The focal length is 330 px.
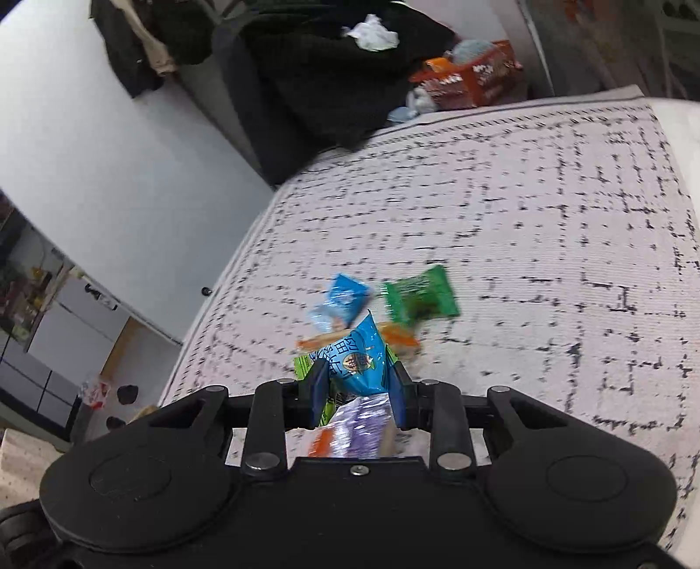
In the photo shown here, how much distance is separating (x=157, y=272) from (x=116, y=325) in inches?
49.42

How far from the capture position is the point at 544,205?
253 mm

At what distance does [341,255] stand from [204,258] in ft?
3.928

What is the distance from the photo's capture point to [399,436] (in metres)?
0.217

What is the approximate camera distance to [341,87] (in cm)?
49.0

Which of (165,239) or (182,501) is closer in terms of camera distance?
(182,501)

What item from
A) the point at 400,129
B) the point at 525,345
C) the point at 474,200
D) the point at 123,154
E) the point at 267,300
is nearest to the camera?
the point at 525,345

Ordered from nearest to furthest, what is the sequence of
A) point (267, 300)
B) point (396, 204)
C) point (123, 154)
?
point (396, 204)
point (267, 300)
point (123, 154)

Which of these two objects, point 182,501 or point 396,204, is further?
point 396,204

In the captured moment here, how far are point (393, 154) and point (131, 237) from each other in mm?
1175

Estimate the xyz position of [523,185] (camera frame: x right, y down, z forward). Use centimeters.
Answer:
(16.1, -10.1, 28.1)

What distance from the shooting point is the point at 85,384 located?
160.7 cm

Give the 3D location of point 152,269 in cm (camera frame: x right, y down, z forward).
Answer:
(-87.0, -8.0, 117.7)

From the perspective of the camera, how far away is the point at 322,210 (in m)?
0.464

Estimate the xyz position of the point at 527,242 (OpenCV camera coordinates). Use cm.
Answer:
(14.0, -3.9, 24.6)

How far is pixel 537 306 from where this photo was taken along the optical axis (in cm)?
21.1

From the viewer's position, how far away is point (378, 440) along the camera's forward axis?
202 millimetres

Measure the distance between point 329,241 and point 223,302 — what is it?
0.211m

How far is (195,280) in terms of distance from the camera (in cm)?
133.6

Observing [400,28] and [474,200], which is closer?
[474,200]

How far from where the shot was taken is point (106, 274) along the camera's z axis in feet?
3.331

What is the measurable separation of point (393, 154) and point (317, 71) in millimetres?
219

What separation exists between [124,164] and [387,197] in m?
1.245
